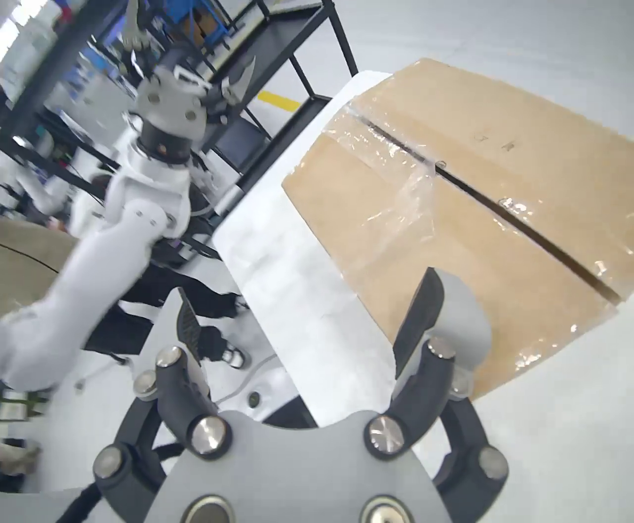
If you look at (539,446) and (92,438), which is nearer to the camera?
(539,446)

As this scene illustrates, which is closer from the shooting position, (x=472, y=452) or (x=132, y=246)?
(x=472, y=452)

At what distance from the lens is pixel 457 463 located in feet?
0.210

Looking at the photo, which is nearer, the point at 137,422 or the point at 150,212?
the point at 137,422

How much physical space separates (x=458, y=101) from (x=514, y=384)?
12.52 inches

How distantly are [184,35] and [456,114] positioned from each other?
2.925 metres

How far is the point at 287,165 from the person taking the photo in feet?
1.959

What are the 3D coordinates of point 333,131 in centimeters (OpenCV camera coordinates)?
(2.6, -17.2, 31.0)

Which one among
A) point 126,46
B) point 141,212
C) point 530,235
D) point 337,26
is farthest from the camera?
point 337,26

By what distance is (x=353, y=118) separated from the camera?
0.302 metres

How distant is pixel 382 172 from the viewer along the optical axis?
0.807 feet

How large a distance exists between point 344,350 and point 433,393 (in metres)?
0.317

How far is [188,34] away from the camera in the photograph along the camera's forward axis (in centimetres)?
202.6

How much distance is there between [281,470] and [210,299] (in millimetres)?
1149

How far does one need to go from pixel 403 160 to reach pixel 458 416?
23.0 cm

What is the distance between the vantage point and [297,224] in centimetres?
51.0

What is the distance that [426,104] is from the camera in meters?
0.252

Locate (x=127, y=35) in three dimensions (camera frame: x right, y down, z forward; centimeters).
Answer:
(-18.3, -22.3, 20.6)

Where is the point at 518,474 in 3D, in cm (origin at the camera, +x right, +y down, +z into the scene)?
(21.8, 22.5, 22.9)

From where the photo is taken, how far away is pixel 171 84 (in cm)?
25.1

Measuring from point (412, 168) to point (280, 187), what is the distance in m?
0.402

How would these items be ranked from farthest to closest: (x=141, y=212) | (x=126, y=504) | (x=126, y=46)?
1. (x=141, y=212)
2. (x=126, y=46)
3. (x=126, y=504)

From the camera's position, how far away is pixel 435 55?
4.392 ft
